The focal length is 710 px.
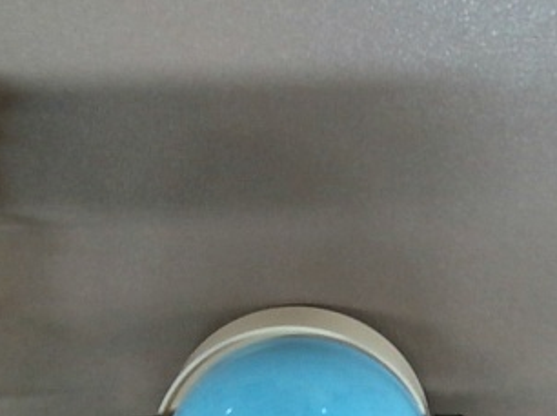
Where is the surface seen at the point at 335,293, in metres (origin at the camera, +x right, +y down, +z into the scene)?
(0.013, 0.020, 0.163)

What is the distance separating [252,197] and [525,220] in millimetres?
62

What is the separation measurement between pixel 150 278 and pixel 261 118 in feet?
0.151

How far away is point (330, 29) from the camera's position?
0.151 m

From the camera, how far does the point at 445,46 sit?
14.9 centimetres

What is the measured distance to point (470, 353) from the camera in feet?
0.528

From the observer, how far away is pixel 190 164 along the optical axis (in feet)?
0.530

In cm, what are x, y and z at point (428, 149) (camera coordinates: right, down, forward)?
(3.3, -1.3, 15.3)

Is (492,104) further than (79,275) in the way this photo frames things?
No

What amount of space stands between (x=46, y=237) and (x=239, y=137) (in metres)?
0.052

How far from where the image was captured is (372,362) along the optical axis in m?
0.143

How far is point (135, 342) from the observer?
17.2cm

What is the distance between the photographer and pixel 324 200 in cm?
15.9

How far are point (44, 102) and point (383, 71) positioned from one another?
0.250ft

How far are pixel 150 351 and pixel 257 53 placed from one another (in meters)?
0.075

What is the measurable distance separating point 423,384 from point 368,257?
3.3cm

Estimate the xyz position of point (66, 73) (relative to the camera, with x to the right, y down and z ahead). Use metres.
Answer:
(-0.047, -0.030, 0.161)

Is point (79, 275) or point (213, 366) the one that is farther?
point (79, 275)

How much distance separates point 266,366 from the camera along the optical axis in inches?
5.47

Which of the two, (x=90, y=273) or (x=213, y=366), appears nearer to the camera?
(x=213, y=366)

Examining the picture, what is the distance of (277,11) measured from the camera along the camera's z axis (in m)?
0.152
